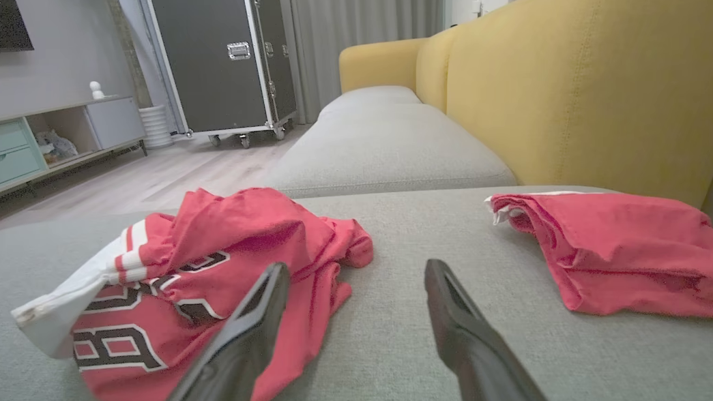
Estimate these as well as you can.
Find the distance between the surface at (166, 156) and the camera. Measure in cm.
The depth is 283.2 centimetres.
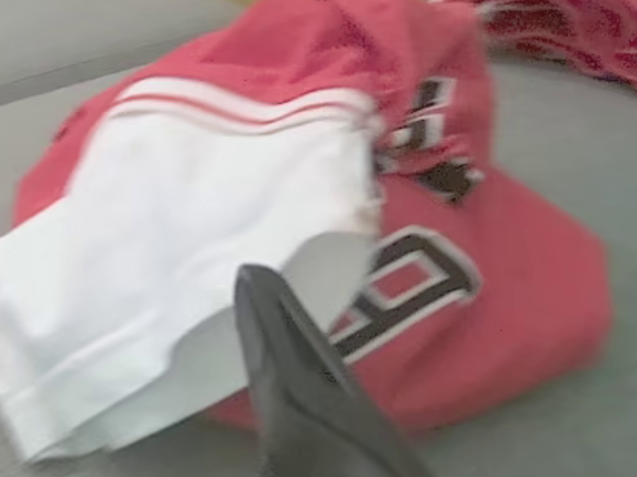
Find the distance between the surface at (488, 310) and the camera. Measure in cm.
The depth is 23.7 centimetres.
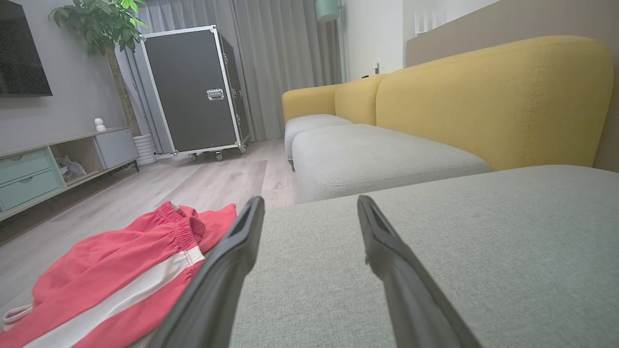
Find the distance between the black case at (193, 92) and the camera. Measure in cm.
The depth is 236.5 centimetres.
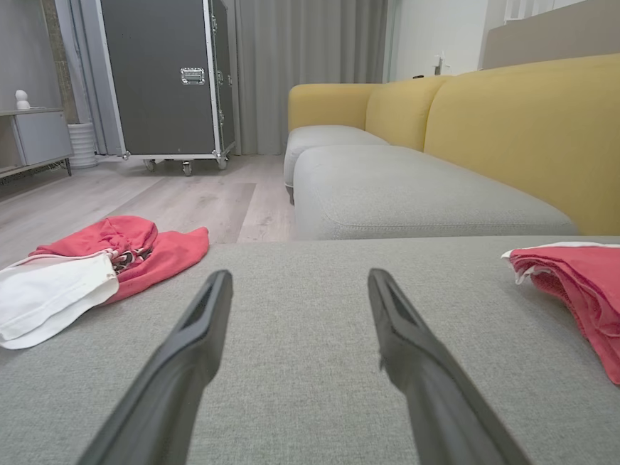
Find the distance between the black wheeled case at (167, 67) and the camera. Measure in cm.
The depth is 239.6 centimetres.
